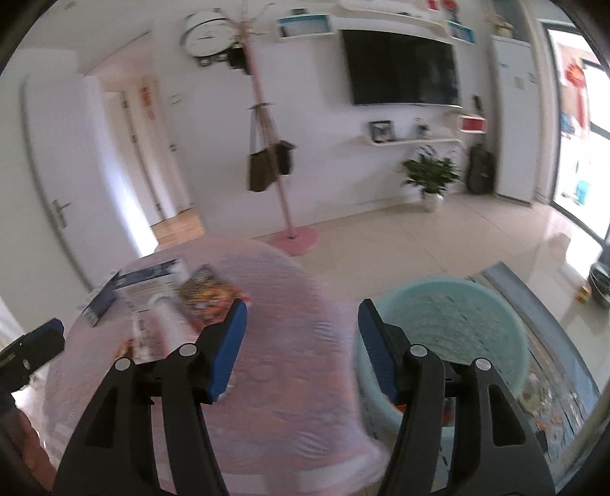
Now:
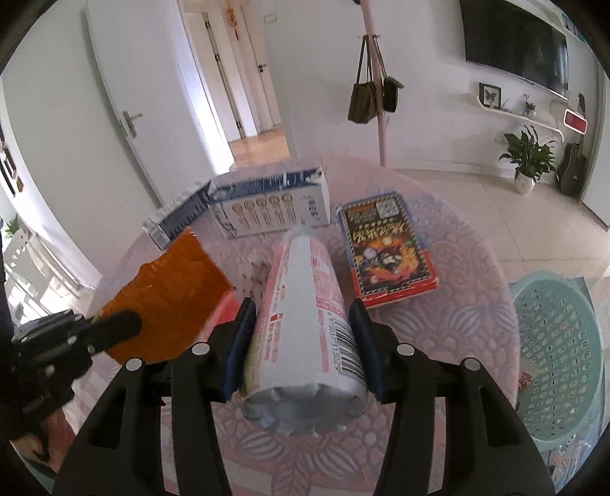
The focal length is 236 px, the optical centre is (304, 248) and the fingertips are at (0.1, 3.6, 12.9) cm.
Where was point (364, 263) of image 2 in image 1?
[199, 312]
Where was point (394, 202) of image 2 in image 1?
[208, 270]
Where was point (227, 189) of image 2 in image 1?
[125, 278]
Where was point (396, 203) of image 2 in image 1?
[210, 270]
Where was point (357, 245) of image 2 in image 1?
[190, 303]
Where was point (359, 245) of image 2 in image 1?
[192, 303]
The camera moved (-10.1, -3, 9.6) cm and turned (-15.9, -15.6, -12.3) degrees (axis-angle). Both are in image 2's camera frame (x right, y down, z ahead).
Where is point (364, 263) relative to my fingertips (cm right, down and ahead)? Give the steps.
Same point in image 1: (199, 312)
Lens distortion: too large to triangulate
Depth ~ 16.3 cm
Right of the camera = (x - centre x) * depth / focal length = (364 - 304) * 16.3 / 236 = 4.1 cm
Down from the camera = (y - centre y) * depth / focal length = (263 - 248) * 16.3 / 236 = 1.0 cm
From the fingertips = (right, down, depth) - fingertips = (4.1, 1.0, 16.3) - (0.1, 3.6, 12.9) = (4.0, -2.6, 3.4) cm
If I closed now, would that point be between the fingertips? no
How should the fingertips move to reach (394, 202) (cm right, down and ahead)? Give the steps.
Same point in image 1: (208, 270)
Lens distortion: too large to triangulate
Depth ~ 18.5 cm
Right of the camera ~ 7.5 cm
Down from the camera ~ -3.9 cm
From the fingertips = (right, down, depth) - fingertips = (7.5, -3.9, 18.5) - (0.1, 3.6, 12.9) = (7.4, -7.5, 5.6) cm
If I closed now, would that point be between the fingertips? no
